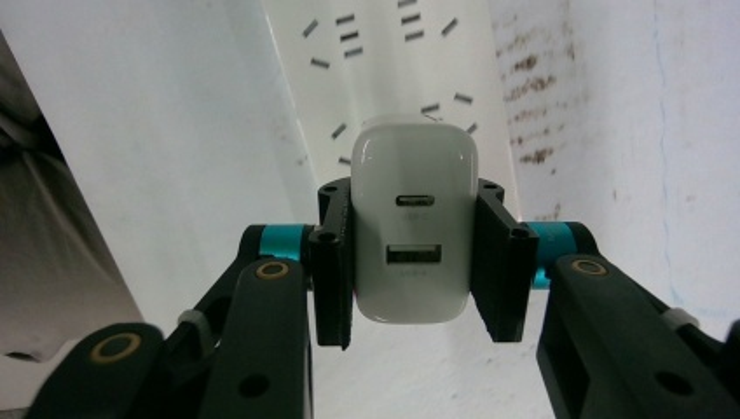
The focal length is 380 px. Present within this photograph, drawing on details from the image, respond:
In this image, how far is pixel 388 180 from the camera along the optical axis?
9.3 centimetres

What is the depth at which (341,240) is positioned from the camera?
0.264ft

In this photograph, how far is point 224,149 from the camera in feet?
0.639

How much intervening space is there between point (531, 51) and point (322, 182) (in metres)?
0.116

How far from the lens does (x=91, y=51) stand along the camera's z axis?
7.18 inches

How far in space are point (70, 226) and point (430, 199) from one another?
1.301ft

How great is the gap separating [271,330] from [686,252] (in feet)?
0.780

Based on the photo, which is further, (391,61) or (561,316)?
(391,61)

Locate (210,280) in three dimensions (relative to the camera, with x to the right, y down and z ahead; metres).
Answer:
(-0.091, 0.041, 0.217)

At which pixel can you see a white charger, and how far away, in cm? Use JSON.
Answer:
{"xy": [416, 236], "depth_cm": 9.7}

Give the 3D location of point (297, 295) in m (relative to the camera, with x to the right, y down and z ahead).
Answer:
(-0.013, 0.015, 0.066)

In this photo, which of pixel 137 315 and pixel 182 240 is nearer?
pixel 182 240

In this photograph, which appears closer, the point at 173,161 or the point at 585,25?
the point at 585,25

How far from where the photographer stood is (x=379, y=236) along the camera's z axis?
0.097 meters

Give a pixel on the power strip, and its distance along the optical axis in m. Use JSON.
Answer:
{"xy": [384, 60], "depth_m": 0.153}

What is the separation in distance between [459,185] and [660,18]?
15.8 centimetres

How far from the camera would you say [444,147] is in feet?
0.300

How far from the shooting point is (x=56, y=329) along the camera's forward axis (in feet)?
1.161

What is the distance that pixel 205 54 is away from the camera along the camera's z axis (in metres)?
0.182
